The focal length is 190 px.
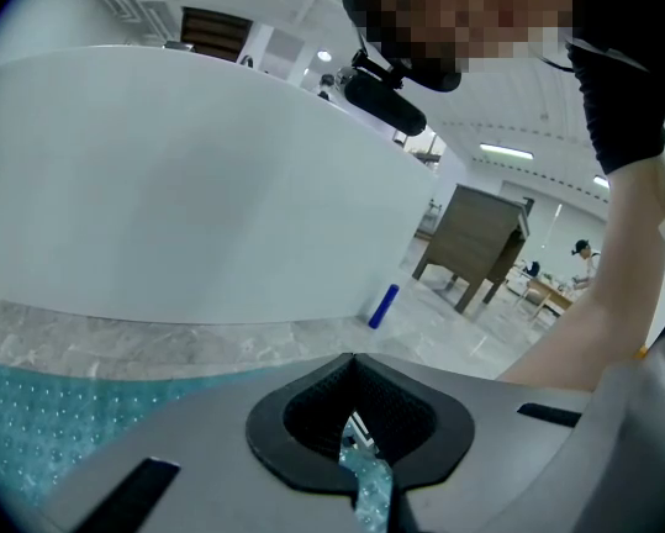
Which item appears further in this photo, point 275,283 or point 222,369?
point 275,283

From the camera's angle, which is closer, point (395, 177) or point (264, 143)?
point (264, 143)

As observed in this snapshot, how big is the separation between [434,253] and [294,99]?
125.0cm

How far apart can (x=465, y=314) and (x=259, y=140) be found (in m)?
1.37

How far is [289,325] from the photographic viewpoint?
0.53 metres

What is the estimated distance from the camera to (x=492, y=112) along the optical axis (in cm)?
205.2

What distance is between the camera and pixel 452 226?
43.46 inches

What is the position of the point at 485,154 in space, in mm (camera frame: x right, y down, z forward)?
(4081, -3036, 3619)

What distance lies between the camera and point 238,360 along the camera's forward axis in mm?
378

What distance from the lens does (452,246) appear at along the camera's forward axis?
109.6cm

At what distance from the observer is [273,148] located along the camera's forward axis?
0.30m

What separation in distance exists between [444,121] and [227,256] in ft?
17.31

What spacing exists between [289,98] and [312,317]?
562 millimetres

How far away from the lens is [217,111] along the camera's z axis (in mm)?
232

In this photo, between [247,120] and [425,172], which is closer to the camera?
[247,120]

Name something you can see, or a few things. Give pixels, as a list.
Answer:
- bath mat (36, 418)
- white curved wall (173, 196)

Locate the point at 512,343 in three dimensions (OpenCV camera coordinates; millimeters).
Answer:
(1158, 516, 853)

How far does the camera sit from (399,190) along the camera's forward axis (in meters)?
0.47
